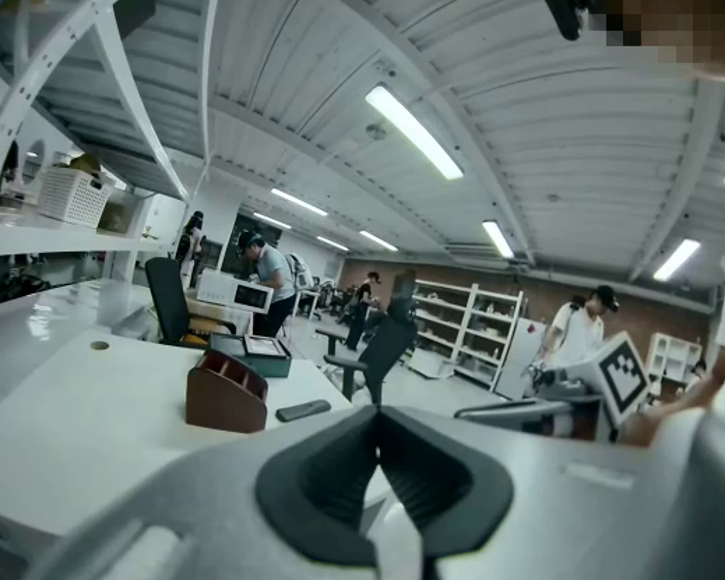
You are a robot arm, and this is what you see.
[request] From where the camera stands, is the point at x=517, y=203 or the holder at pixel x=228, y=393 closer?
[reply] The holder at pixel x=228, y=393
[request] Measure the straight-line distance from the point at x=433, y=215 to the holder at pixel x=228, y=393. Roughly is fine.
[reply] 402 cm
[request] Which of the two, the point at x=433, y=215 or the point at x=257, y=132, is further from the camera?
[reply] The point at x=433, y=215
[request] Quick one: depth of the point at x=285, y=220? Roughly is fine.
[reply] 493 cm
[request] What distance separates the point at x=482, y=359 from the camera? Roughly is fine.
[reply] 367 cm
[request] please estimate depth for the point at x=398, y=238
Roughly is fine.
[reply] 521 cm
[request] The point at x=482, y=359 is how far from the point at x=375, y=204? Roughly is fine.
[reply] 373 cm
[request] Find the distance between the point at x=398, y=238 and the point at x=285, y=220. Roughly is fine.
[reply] 284 cm
